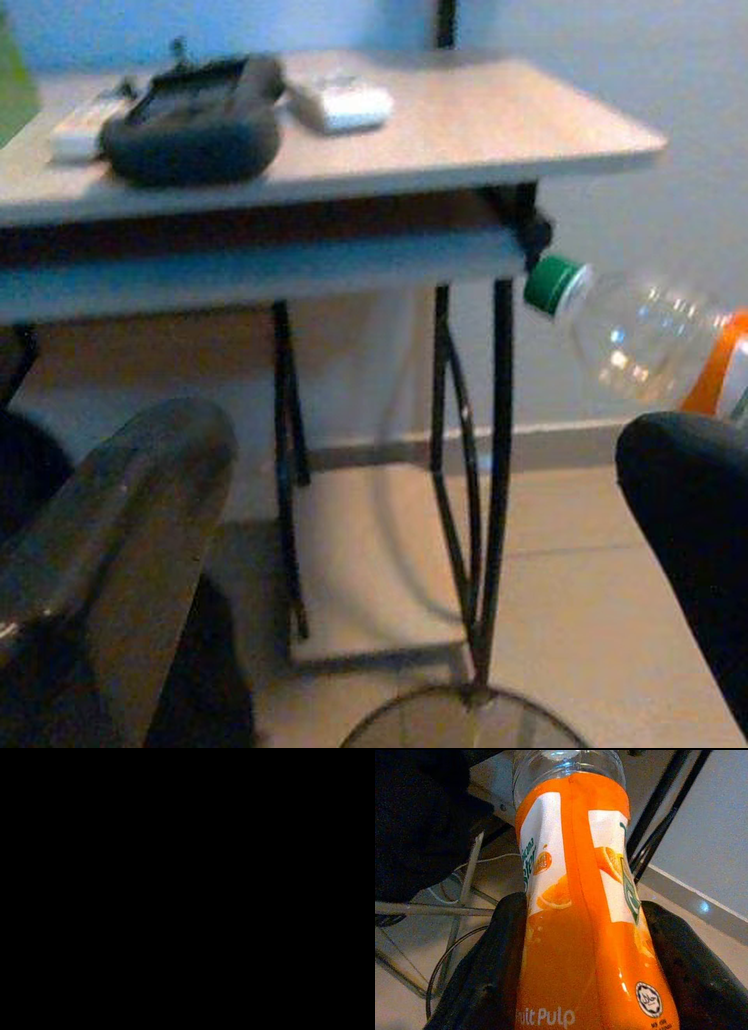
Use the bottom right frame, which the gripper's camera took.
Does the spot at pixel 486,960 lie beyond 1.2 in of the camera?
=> Yes.
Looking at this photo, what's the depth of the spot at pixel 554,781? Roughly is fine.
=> 4 in.
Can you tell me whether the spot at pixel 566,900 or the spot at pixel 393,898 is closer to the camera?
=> The spot at pixel 566,900.
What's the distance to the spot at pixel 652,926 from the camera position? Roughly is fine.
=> 3 in.
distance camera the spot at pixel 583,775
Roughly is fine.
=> 4 in.
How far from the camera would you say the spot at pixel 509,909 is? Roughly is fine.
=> 3 in.
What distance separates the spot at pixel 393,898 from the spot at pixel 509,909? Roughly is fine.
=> 13 in.
